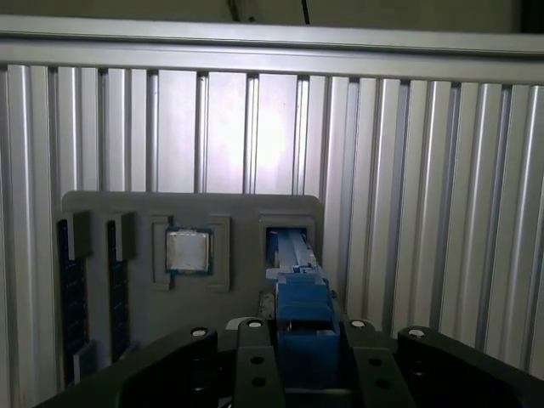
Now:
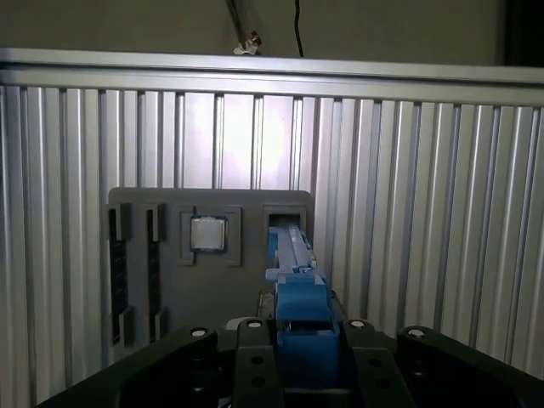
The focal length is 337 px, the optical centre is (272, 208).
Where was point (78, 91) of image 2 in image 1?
[22, 68]
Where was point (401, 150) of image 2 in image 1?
[435, 144]
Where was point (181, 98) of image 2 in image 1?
[154, 77]
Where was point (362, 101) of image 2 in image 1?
[385, 81]
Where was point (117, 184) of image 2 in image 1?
[74, 188]
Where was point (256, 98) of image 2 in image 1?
[249, 77]
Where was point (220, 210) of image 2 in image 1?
[204, 220]
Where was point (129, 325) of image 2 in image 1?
[89, 366]
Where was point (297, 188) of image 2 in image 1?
[301, 192]
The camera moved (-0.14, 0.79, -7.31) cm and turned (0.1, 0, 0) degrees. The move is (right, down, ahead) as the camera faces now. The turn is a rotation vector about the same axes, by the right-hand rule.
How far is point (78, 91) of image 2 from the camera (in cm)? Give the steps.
In image 1: (22, 68)
Lens distortion: small
Without the rotation = (22, 68) rotated by (-0.1, 0, 0) degrees = (22, 69)
Shift in x = 22 − 78 = -56 px
Pixels from centre = 22 − 272 = -250 px
Depth = (focal length × move right − pixels from centre × move ahead) / shift = (337 × (-0.14) − (-250) × (-7.31)) / (-56) = (-47.18 − 1827.5) / (-56) = -1874.68 / (-56) = 33.5 cm
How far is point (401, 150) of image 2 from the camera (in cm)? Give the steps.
In image 1: (435, 144)
Lens distortion: small
Without the rotation = (435, 144) rotated by (-0.1, 0, 0) degrees = (435, 145)
Shift in x = 435 − 401 = 34 px
Pixels from centre = 435 − 272 = 163 px
Depth = (focal length × move right − pixels from centre × move ahead) / shift = (337 × (-0.14) − 163 × (-7.31)) / 34 = (-47.18 − (-1191.53)) / 34 = 1144.35 / 34 = 33.7 cm
